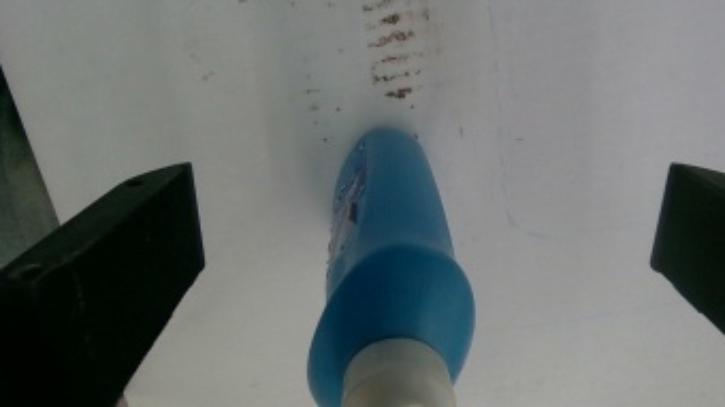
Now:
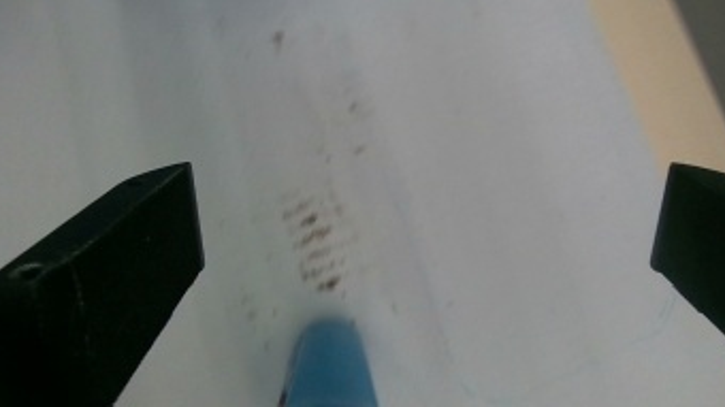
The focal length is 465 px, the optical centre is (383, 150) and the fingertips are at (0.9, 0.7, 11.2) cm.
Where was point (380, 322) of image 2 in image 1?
[444, 140]
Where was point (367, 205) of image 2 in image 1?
[459, 15]
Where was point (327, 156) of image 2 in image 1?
out of view
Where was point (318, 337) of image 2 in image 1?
[382, 151]
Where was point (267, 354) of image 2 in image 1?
[325, 149]
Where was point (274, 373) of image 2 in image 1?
[329, 168]
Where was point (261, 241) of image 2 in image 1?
[334, 32]
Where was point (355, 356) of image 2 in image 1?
[422, 177]
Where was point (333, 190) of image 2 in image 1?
out of view
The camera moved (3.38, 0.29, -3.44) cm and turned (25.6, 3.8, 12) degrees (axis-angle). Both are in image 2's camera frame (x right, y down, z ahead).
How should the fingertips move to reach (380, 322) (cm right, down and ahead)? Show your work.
Match in image 1: (444, 140)
Lens distortion: small
Corrected for the turn = (444, 140) rotated by (-25.6, -3.8, -12) degrees = (436, 347)
Parallax in x = 436 - 380 = 56 px
Pixels from centre = 436 - 383 = 53 px
Depth = (focal length × move right - pixels from centre × move ahead) / parallax = (465 × 3.38 - 53 × (-3.44)) / 56 = (1571.7 - (-182.32)) / 56 = 1754.02 / 56 = 31.3 cm
Right of the camera = (x - centre x) × depth / focal length = (380 - 383) × 31.3 / 465 = -0.2 cm
Down from the camera = (y - centre y) × depth / focal length = (322 - 150) × 31.3 / 465 = 11.6 cm
From the fingertips = (right, down, depth) - fingertips = (-0.2, 11.6, 31.3) - (0.9, 0.7, 11.2) = (-1.1, 10.9, 20.1) cm
If I closed now, would that point be between the fingertips? no
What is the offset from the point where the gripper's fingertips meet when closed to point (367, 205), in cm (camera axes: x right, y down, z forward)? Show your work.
Match in image 1: (459, 15)
Lens distortion: small
Corrected for the turn = (459, 15) rotated by (-25.6, -3.8, -12) degrees = (418, 217)
Parallax in x = 418 - 367 = 51 px
Pixels from centre = 418 - 383 = 35 px
Depth = (focal length × move right - pixels from centre × move ahead) / parallax = (465 × 3.38 - 35 × (-3.44)) / 51 = (1571.7 - (-120.4)) / 51 = 1692.1 / 51 = 33.2 cm
Right of the camera = (x - centre x) × depth / focal length = (367 - 383) × 33.2 / 465 = -1.1 cm
Down from the camera = (y - centre y) × depth / focal length = (205 - 150) × 33.2 / 465 = 3.9 cm
From the fingertips = (right, down, depth) - fingertips = (-1.1, 3.9, 33.2) - (0.9, 0.7, 11.2) = (-2.0, 3.2, 22.0) cm
If I closed now, would that point be between the fingertips? no
